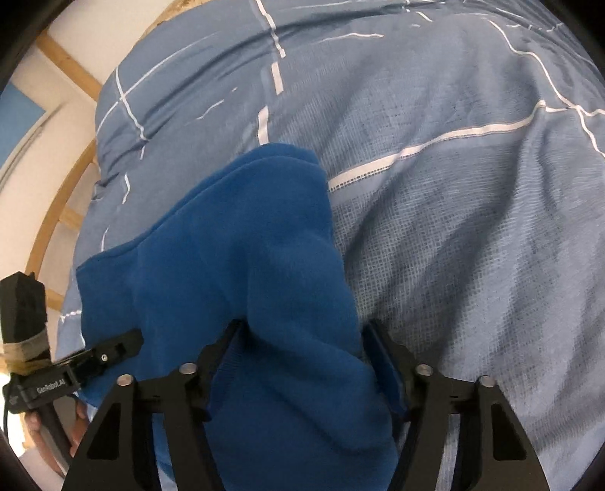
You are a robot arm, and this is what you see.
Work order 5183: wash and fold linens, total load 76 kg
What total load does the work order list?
76 kg
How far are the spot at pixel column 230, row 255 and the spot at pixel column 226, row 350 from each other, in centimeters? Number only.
4.3
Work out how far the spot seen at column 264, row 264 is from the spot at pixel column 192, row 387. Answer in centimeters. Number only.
5.6
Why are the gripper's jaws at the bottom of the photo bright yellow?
They aren't yellow; the jaws are black.
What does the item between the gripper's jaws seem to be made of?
It seems to be made of soft fabric, possibly fleece.
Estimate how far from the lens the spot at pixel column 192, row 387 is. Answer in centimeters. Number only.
6.6
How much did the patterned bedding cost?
The photo can't show what the bedding cost, so I can't tell.
